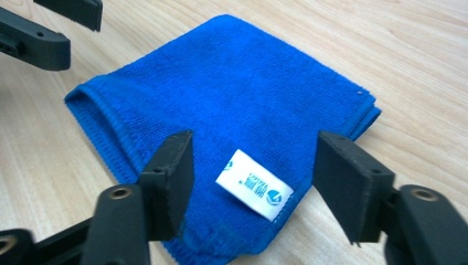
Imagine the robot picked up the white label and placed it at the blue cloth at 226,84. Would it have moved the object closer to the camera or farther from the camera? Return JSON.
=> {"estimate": "farther"}
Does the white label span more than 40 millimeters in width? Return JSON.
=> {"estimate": false}
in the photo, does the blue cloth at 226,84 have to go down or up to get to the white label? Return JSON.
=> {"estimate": "down"}
